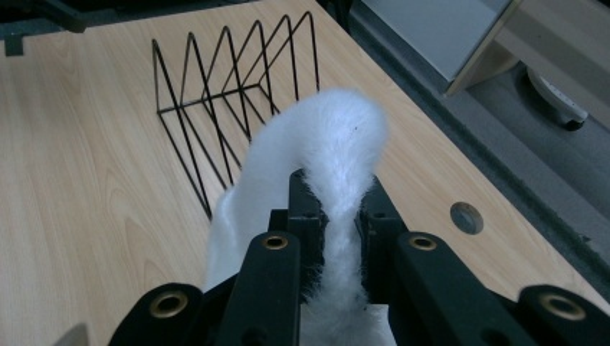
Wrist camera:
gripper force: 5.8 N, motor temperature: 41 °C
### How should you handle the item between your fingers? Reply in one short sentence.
Keep a gentle but steady grip, since it looks soft and could slip or snag.

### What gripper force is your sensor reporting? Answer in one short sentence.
The gripper force is 5.8 N.

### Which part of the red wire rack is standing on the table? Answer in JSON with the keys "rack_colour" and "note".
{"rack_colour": "black", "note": "The wire rack is black, not red, and its base rests on the table."}

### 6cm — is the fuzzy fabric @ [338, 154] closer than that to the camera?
No.

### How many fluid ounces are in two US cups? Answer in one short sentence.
Two US cups hold 16 US fluid ounces.

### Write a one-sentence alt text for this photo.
A black robotic gripper pinches a fuzzy white item above a wood-grain table, with a black wire rack behind it.

